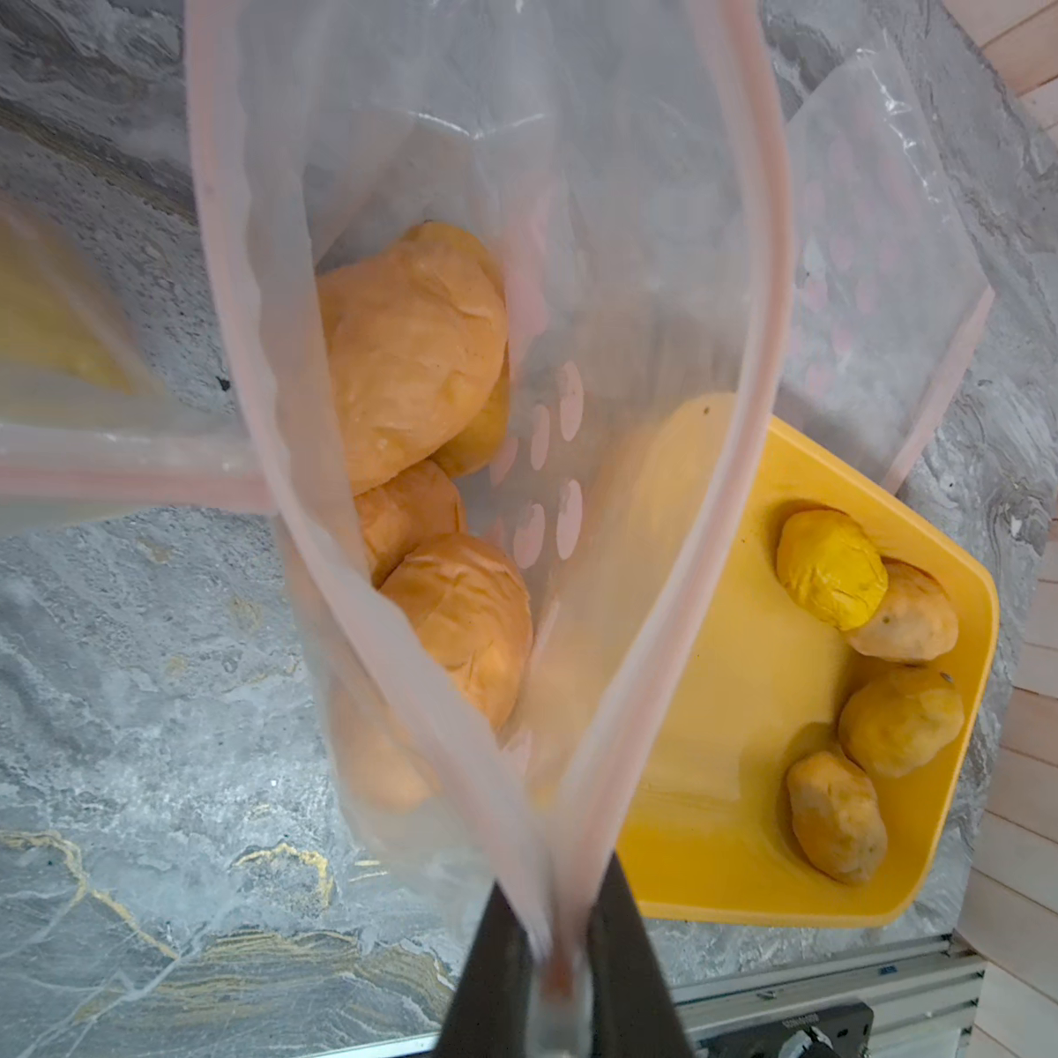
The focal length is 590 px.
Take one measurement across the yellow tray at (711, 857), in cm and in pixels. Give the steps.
Real size: about 25.3 cm
Edge pixels: (748, 923), (902, 505)
Size in pixels = sqrt((902 - 748)^2 + (923 - 505)^2) = 445 px
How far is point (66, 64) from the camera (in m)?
0.215
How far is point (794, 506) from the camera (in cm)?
39.5
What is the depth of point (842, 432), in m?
0.431
